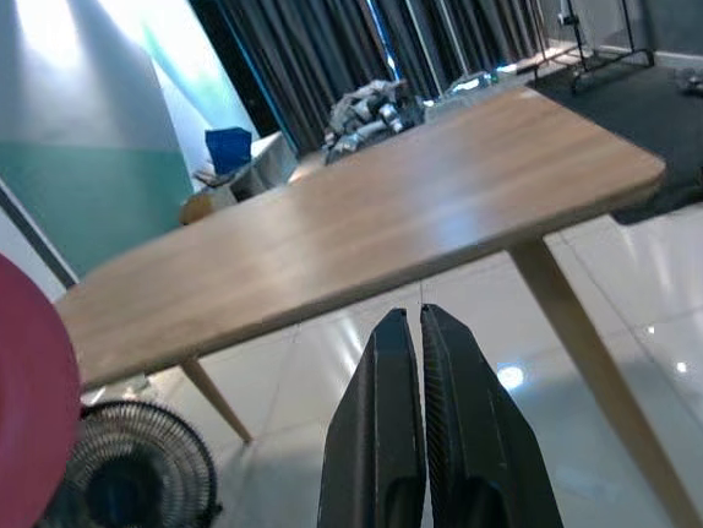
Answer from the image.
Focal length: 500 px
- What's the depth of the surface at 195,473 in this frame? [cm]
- 82.1 cm
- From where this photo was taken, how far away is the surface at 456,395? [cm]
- 7.5 cm
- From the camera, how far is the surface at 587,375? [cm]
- 57.8 cm
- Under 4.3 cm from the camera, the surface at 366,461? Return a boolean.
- False
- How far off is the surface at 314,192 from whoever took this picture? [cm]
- 89.9 cm
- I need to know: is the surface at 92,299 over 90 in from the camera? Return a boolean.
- False
